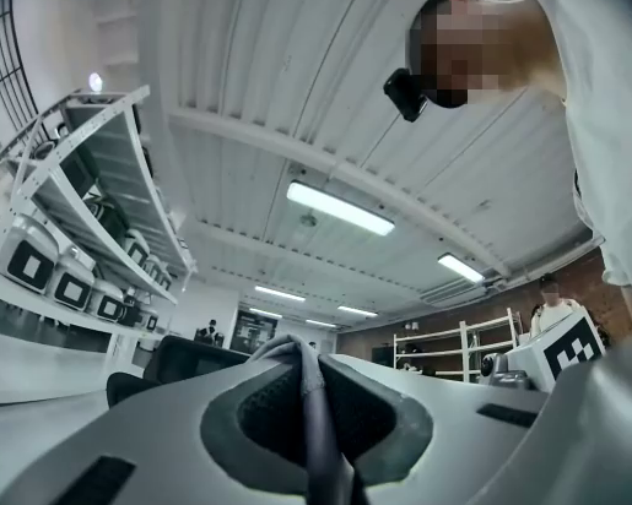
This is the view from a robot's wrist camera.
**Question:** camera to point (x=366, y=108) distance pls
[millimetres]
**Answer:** 1298 mm

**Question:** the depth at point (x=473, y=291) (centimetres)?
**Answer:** 321.2 cm

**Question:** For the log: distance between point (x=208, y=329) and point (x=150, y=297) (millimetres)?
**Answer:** 2960 mm

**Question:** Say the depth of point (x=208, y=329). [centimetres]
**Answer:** 410.7 cm

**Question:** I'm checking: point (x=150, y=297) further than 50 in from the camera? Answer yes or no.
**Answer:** Yes

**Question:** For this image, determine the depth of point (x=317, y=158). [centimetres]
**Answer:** 158.1 cm

